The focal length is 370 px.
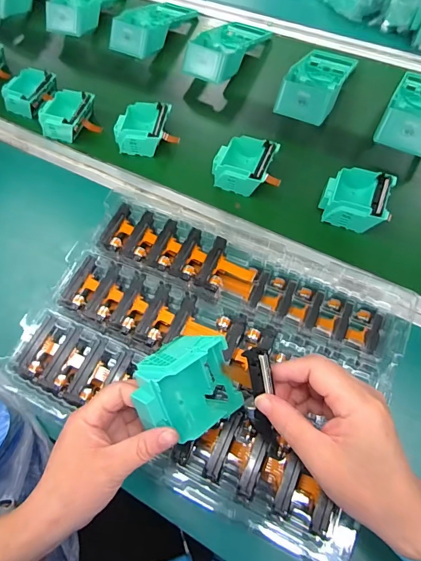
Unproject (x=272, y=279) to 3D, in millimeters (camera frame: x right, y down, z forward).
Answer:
(74, -2, 444)

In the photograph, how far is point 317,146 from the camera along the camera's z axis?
0.587 meters

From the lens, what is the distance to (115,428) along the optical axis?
319mm

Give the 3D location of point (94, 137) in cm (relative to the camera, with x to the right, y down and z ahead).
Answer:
(-19.2, -23.5, 61.2)

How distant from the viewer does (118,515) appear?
1.707 feet

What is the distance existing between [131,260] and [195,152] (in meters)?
0.237

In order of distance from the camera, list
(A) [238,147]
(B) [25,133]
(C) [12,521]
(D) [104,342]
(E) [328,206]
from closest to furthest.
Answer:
(C) [12,521] < (D) [104,342] < (E) [328,206] < (A) [238,147] < (B) [25,133]

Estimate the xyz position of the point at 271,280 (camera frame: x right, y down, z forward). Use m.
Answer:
(0.072, 0.000, 0.444)

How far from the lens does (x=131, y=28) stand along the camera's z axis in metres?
0.651

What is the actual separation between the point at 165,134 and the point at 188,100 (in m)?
0.115

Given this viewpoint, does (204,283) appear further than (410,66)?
No

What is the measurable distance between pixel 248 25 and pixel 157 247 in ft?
1.739

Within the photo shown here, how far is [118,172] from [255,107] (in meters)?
0.258

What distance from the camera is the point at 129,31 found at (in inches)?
25.62

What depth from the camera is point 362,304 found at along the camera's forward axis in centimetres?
42.2

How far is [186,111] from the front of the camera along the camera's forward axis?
0.626 m

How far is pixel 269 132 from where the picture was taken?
1.973 ft

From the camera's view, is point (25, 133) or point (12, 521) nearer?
point (12, 521)

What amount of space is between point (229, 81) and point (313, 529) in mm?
652

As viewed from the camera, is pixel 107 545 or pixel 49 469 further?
pixel 107 545

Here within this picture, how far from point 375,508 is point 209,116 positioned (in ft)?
1.907

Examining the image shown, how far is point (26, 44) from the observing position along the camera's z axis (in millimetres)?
782

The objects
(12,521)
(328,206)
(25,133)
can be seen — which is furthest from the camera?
(25,133)
